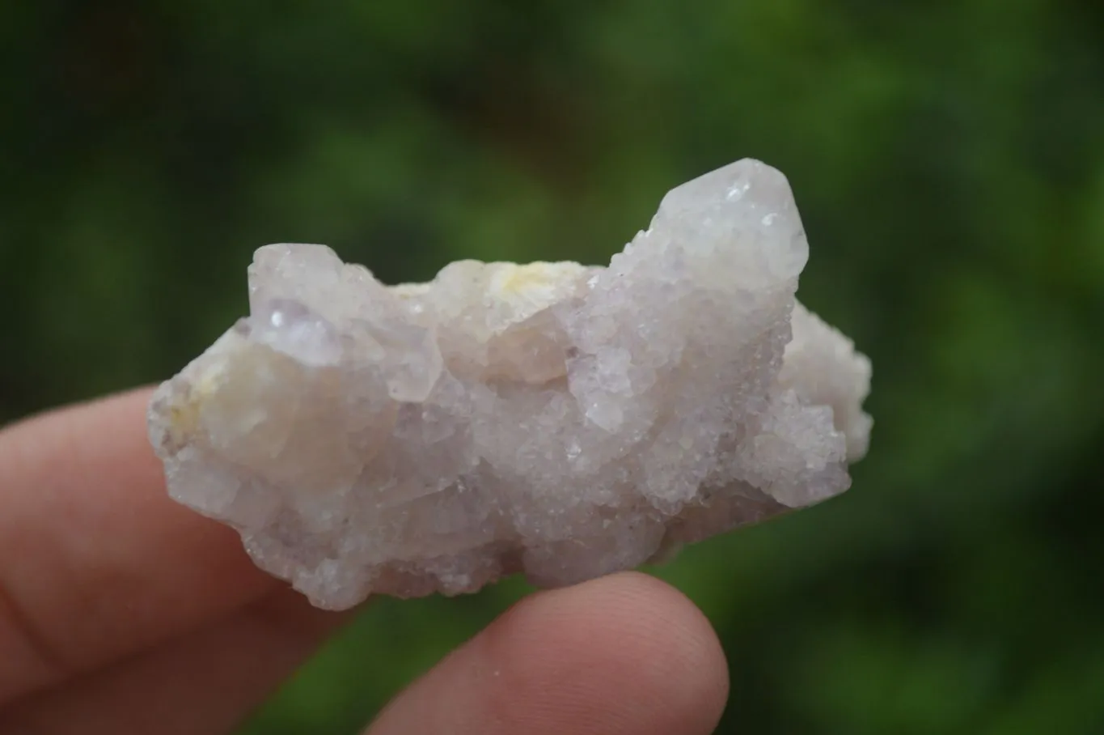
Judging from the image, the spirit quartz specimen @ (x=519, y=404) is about 47 mm long.
